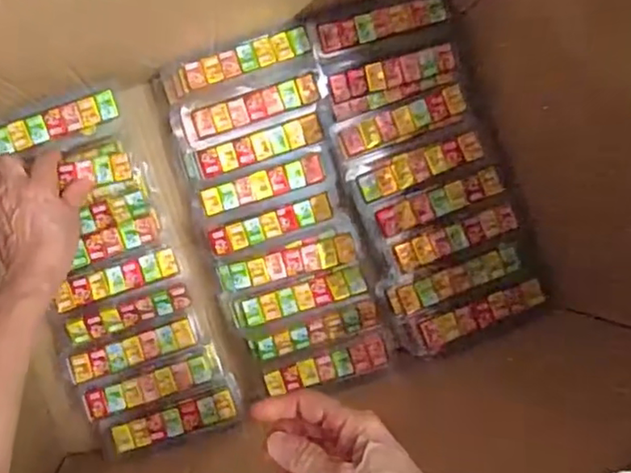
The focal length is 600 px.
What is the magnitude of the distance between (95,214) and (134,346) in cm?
13.2

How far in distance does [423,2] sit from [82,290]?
0.42 meters

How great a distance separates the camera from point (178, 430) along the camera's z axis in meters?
0.56

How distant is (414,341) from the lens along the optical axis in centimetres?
60.4

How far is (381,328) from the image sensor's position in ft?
1.97

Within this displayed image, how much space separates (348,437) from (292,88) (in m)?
0.34

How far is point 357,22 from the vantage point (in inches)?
22.58

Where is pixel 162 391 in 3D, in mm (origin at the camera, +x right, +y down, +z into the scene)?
(-148, 149, 562)

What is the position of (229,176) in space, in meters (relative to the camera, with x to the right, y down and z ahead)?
(-0.085, -0.059, 0.574)

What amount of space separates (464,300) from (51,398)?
426mm

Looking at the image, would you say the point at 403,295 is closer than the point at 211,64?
No

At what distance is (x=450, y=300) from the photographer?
60.5 cm

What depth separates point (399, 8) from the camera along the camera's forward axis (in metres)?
0.57

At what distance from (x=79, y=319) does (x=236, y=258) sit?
0.16 metres

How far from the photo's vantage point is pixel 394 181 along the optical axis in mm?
593

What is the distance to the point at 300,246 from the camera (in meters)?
0.58

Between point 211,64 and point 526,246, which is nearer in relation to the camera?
point 211,64

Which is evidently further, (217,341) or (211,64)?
(217,341)

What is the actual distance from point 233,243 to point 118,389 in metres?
0.18

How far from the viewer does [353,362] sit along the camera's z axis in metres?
0.59

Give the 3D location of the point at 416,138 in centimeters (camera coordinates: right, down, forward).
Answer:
(9.2, -9.5, 59.6)
